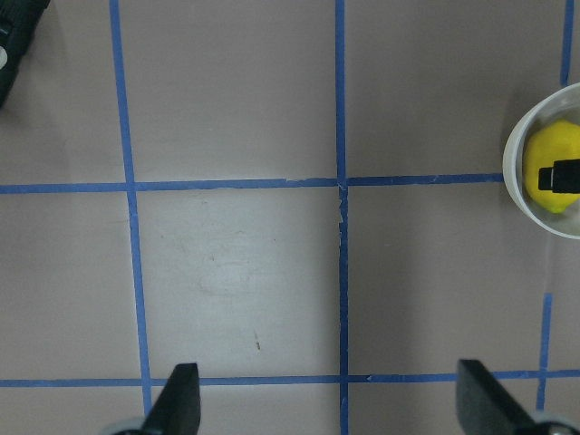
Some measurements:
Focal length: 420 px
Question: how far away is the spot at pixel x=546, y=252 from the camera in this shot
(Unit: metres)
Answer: 0.493 metres

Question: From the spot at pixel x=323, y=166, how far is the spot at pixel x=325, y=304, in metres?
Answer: 0.164 metres

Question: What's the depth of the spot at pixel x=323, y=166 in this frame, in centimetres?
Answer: 47.7 centimetres

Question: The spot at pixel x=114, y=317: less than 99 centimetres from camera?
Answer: yes

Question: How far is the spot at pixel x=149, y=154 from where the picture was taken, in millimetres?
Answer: 477 millimetres

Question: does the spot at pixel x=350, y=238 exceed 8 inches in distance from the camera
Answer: yes

